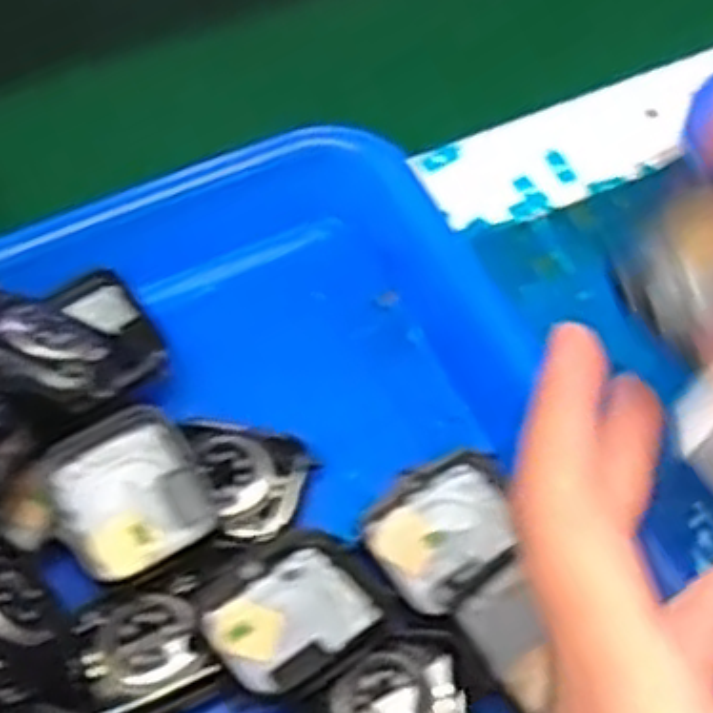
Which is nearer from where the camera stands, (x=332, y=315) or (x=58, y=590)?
(x=58, y=590)

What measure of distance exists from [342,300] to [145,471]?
0.084 meters

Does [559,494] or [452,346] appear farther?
[452,346]

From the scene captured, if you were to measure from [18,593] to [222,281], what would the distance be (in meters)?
0.113

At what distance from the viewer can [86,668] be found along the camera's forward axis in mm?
305

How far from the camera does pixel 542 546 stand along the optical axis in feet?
0.723

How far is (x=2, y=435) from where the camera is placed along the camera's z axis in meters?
0.318

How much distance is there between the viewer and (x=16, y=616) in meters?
0.290

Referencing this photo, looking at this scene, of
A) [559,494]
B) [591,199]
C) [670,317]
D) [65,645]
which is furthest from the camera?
[591,199]

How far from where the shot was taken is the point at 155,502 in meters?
0.327

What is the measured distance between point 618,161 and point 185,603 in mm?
206

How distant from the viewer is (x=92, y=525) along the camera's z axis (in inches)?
12.60

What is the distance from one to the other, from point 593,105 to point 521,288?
92mm

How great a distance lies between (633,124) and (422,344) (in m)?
0.120

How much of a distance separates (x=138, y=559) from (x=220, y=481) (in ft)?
0.098

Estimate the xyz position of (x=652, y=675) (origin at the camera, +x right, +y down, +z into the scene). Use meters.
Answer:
(0.049, 0.053, 0.203)

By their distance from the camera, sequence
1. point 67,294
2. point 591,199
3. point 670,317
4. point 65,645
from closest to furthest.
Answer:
1. point 670,317
2. point 65,645
3. point 67,294
4. point 591,199

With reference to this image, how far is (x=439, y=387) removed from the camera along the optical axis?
0.359 m

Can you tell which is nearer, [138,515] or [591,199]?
[138,515]

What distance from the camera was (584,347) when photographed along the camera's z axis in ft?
0.810

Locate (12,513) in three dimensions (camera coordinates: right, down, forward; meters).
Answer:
(-0.094, 0.042, 0.330)

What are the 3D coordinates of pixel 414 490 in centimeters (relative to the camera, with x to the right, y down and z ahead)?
(1.6, 3.7, 33.2)

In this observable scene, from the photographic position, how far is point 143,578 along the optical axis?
0.318 meters
